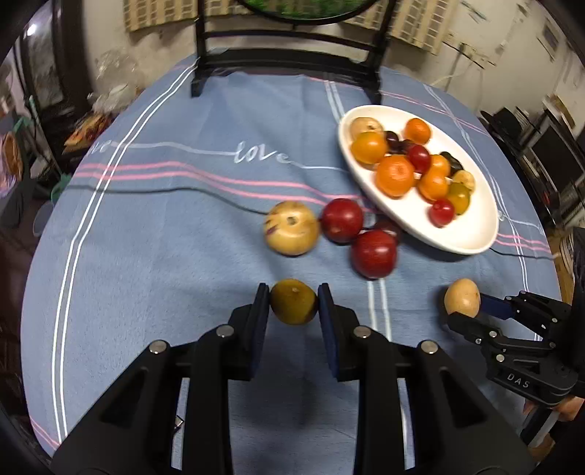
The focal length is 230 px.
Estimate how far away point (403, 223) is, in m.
0.180
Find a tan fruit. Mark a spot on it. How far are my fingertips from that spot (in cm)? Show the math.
Where the fingertips would meet: at (291, 290), depth: about 13.1 cm
Tan fruit: at (291, 226), depth: about 17.3 cm
Ahead = object depth - fingertip depth = 17.3 - 13.1 = 4.2 cm
Right of the fingertips: about 0.0 cm
Down from the fingertips: about -3.9 cm
Straight-line distance = sqrt(ahead^2 + right^2 + down^2) = sqrt(4.2^2 + 0.0^2 + (-3.9)^2) = 5.7 cm
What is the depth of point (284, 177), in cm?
22.3
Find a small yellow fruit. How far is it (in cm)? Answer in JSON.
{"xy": [293, 300], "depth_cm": 11.1}
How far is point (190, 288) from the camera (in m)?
0.161
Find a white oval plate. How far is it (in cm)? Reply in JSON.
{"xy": [472, 233], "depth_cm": 21.7}
